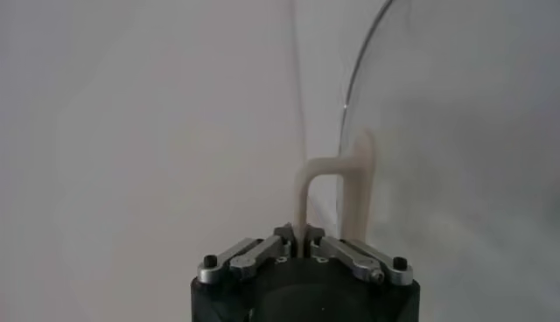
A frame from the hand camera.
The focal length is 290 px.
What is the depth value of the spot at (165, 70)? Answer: About 0.482 metres
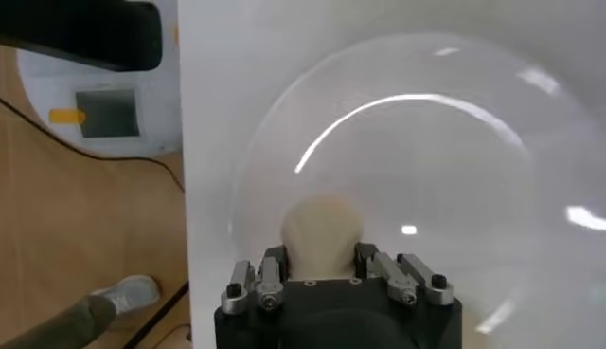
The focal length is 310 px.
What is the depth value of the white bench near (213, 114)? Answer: About 0.277 metres
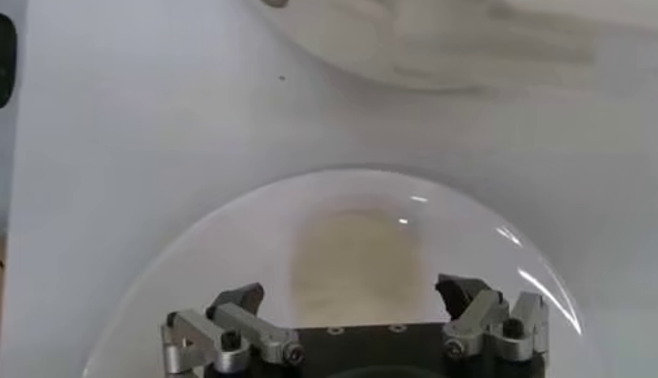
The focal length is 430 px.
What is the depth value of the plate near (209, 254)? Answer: About 0.244 metres
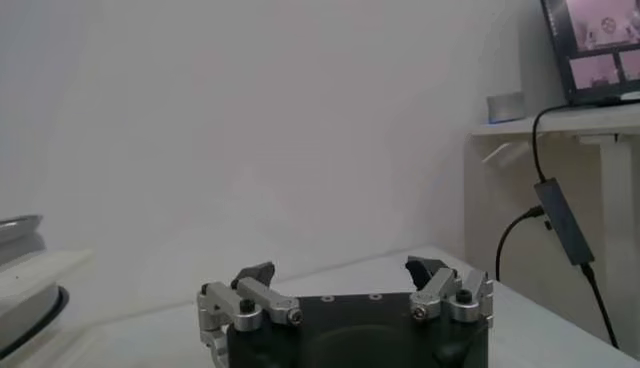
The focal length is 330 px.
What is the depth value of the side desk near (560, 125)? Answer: About 0.449 metres
